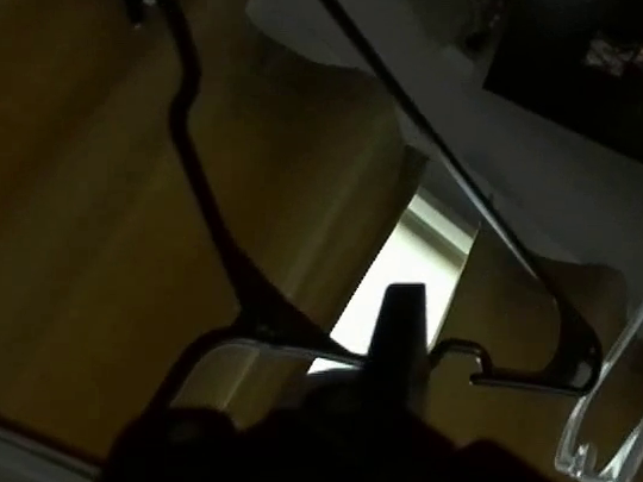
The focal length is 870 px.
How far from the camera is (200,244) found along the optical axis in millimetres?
1312

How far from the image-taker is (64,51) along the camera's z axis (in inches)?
52.21

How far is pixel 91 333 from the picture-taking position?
121.3 centimetres

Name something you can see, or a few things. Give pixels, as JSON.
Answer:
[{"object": "black hanger", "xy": [197, 173]}]

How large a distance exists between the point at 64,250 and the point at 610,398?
98.6 cm

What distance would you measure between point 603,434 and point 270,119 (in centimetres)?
81.9

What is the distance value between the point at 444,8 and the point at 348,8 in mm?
256

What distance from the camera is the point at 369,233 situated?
1.450 metres

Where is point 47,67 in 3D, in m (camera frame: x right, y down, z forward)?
(-0.372, -0.243, 1.308)

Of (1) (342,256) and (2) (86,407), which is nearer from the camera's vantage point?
(2) (86,407)

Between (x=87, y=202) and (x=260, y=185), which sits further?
(x=260, y=185)

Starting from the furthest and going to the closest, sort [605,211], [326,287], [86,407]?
[605,211] → [326,287] → [86,407]

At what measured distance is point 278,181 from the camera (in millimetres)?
1385

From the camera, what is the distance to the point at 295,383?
51.51 inches

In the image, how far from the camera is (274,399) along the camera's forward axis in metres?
1.282

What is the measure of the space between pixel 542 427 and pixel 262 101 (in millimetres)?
715

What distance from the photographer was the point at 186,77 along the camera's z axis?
1284 millimetres

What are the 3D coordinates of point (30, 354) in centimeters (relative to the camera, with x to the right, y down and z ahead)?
(-34.7, 13.8, 116.5)
